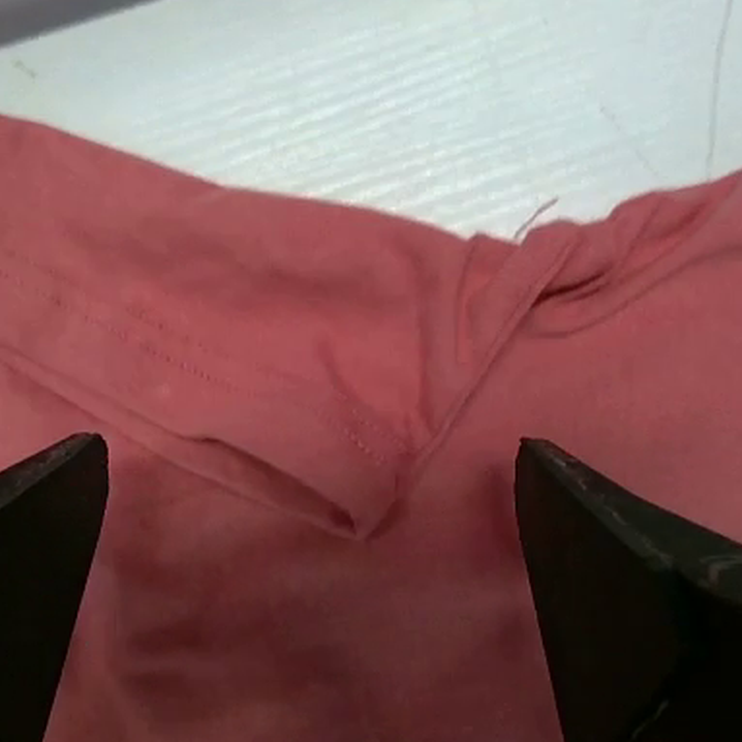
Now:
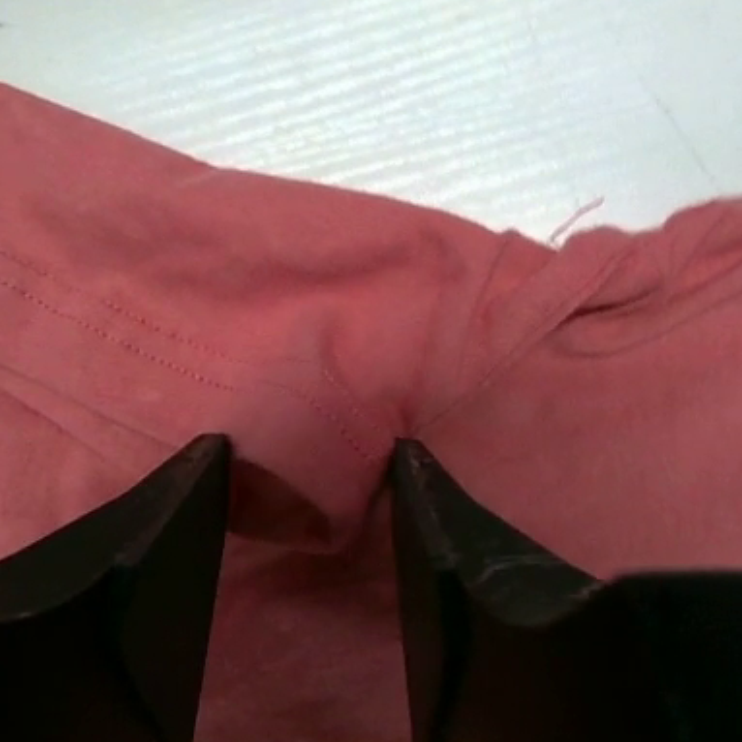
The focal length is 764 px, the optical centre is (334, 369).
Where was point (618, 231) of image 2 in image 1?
[571, 223]
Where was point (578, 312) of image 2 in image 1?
[542, 297]
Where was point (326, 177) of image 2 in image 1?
[317, 189]
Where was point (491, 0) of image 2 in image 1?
[454, 32]
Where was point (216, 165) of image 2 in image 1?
[222, 185]
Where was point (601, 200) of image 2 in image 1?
[557, 198]
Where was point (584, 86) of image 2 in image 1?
[538, 100]
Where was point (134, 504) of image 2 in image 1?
on the gripper
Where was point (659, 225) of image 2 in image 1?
[606, 216]
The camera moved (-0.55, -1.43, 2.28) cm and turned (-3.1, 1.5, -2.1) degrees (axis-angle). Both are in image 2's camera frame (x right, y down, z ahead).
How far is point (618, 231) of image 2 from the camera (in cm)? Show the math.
Same point in image 1: (571, 223)
Lens distortion: small
Without the rotation = (571, 223) rotated by (3.1, -1.5, 2.1) degrees = (558, 190)
Parallax in x = 558 − 618 = -60 px
Pixels from centre = 558 − 334 = 224 px
Depth = (focal length × move right − pixels from centre × move ahead) / parallax = (764 × (-0.55) − 224 × 2.28) / (-60) = (-420.2 − 510.72) / (-60) = -930.92 / (-60) = 15.5 cm
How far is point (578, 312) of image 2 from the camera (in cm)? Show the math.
Same point in image 1: (542, 297)
Lens distortion: small
Without the rotation = (542, 297) rotated by (3.1, -1.5, 2.1) degrees = (525, 263)
Parallax in x = 525 − 578 = -53 px
Pixels from centre = 525 − 334 = 191 px
Depth = (focal length × move right − pixels from centre × move ahead) / parallax = (764 × (-0.55) − 191 × 2.28) / (-53) = (-420.2 − 435.48) / (-53) = -855.68 / (-53) = 16.1 cm
